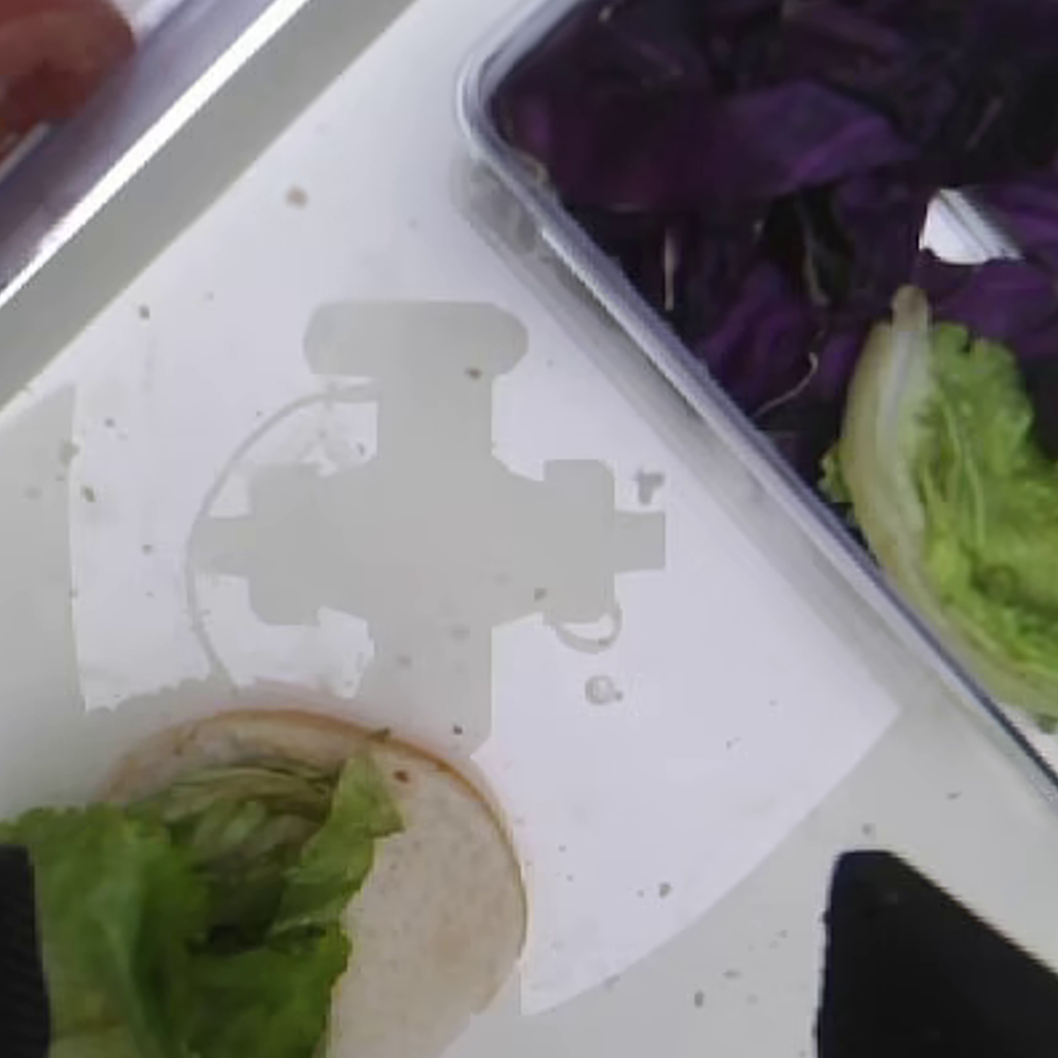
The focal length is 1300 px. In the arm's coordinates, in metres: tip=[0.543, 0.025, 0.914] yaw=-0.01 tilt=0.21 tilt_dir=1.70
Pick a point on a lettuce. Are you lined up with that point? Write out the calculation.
Lettuce: at (193, 904)
Where the gripper would land: (449, 636)
Error right in the image ~ -0.044 m
Error up in the image ~ -0.039 m
Image right, in the arm's axes = (cos(yaw), sin(yaw)) = (cos(-0.01), sin(-0.01)) = (1.000, -0.010)
Image up, in the arm's axes = (-sin(yaw), cos(yaw)) = (0.010, 1.000)
Move = error right * image right + error up * image up = -0.044 * (1.000, -0.010) + (-0.039) * (0.010, 1.000) = (-0.044, -0.039) m
Target = tip + move = (0.543, 0.025) + (-0.044, -0.039) = (0.499, -0.014) m
Distance to move = sqrt((-0.044)**2 + (-0.039)**2) = 0.059 m
Lined up (within 0.02 m)? 0.059 >= 0.02, so no
